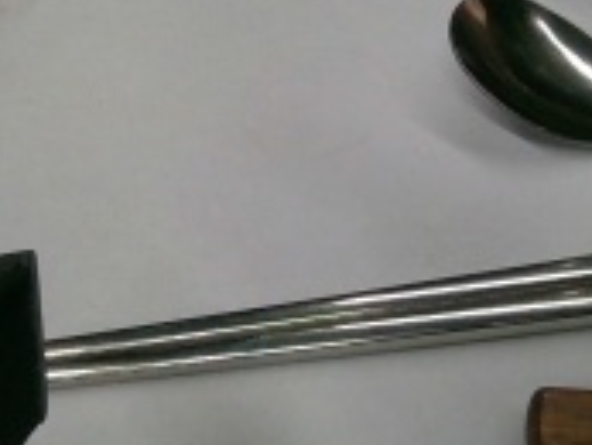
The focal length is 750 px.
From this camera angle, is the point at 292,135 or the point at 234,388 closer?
the point at 234,388

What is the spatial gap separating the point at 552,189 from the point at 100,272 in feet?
0.325

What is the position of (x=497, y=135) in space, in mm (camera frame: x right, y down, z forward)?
(46, -20, 168)

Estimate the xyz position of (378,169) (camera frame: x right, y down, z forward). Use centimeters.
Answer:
(1.9, -1.2, 16.8)

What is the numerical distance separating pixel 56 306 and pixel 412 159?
0.085 m

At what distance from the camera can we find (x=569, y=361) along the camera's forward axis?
131mm

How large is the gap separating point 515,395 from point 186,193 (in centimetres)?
8.7

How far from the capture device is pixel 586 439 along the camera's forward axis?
11.3 centimetres

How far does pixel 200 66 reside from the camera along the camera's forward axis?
20.3cm

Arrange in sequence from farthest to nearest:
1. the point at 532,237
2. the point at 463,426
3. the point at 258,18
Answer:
the point at 258,18
the point at 532,237
the point at 463,426

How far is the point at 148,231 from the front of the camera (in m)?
0.170

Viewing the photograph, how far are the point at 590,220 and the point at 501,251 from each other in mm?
19

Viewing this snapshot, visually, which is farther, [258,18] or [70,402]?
[258,18]

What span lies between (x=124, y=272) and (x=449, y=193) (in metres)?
0.073

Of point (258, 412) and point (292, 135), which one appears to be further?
point (292, 135)

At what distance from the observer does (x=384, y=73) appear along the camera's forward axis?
0.616 ft

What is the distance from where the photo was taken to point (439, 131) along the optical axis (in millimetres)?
172

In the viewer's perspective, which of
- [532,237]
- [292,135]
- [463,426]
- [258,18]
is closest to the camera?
[463,426]

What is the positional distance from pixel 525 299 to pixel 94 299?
0.292 feet

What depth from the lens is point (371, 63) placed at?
19.1cm

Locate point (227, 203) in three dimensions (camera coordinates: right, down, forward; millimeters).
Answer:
(-16, -4, 171)

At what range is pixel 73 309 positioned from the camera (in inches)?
6.31

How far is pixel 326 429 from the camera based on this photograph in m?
0.132
